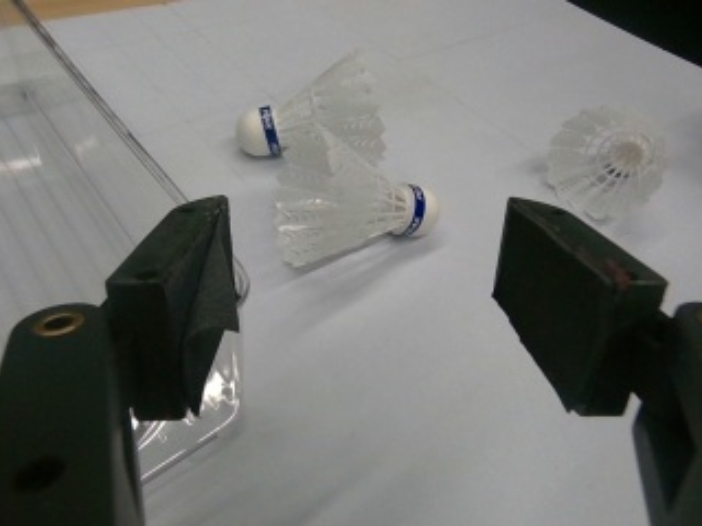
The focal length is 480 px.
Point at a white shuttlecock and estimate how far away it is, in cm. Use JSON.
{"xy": [608, 147], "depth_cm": 30.5}
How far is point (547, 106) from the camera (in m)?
0.361
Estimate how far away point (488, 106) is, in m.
0.349
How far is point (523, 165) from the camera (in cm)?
30.7
